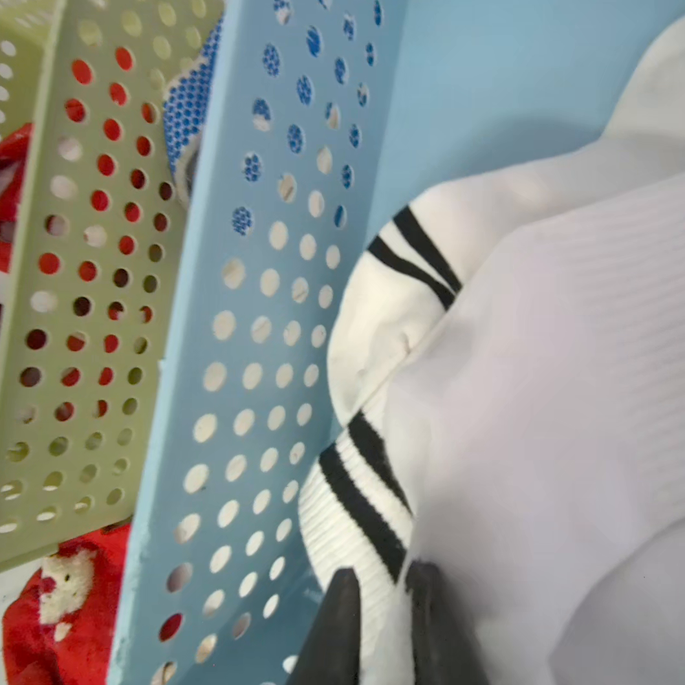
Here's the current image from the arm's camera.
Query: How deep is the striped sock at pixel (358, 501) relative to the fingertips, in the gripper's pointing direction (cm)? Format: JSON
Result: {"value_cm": 4.6}
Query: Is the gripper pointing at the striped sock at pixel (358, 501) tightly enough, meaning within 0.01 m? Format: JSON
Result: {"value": false}
